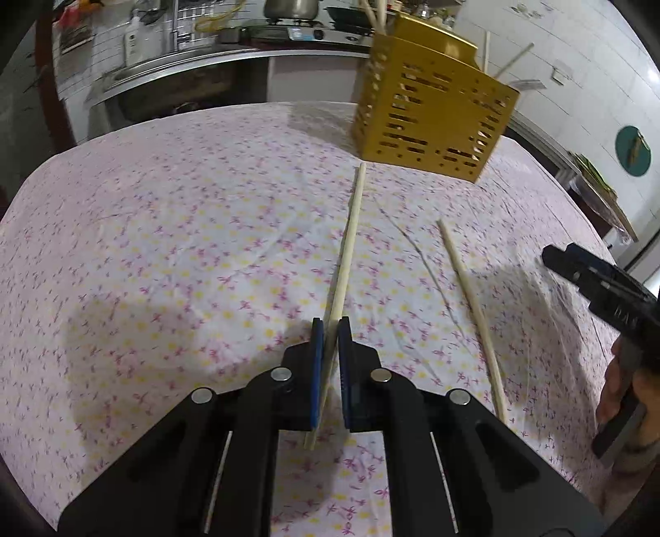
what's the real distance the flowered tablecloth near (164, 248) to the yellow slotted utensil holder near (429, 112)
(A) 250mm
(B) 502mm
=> A
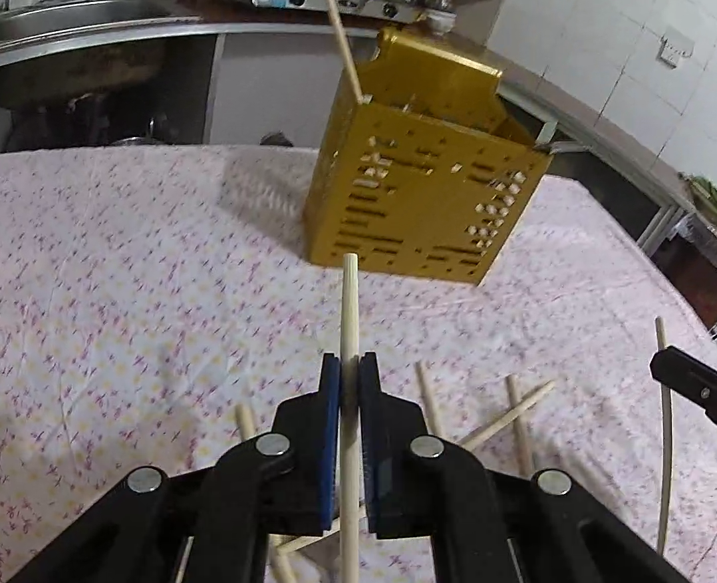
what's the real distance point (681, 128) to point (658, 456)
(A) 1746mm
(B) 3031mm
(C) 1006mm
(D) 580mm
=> A
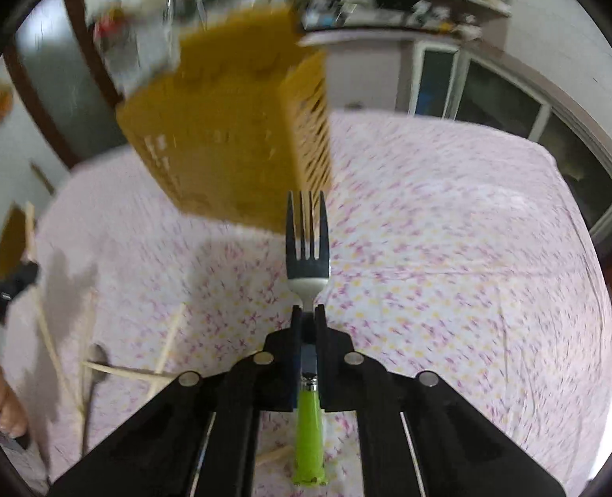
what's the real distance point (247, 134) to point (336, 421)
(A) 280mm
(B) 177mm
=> B
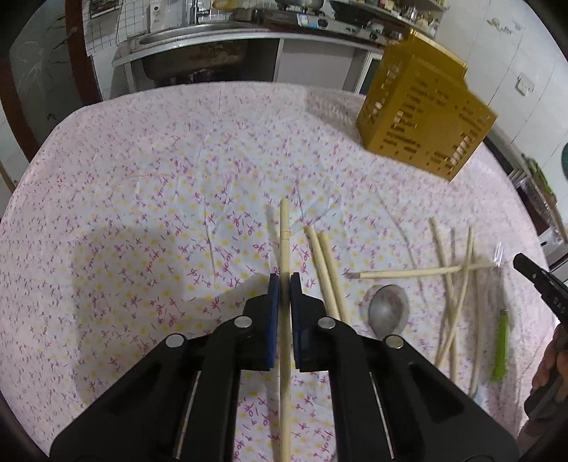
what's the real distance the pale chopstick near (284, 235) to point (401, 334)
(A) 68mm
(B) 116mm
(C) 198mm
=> B
